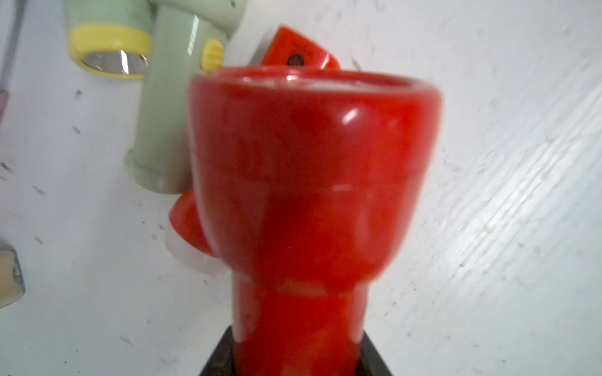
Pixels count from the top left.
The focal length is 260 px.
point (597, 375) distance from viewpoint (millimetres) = 139
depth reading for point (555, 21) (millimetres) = 122
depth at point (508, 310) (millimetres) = 144
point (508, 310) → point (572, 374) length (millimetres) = 43
